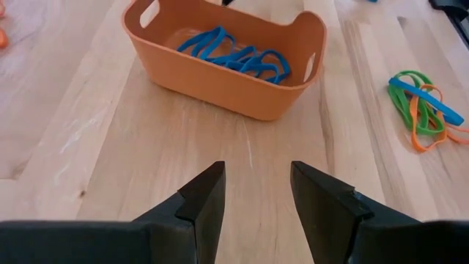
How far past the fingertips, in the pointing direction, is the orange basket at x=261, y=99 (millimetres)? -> 91 millimetres.
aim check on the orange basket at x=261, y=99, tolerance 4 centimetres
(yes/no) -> Yes.
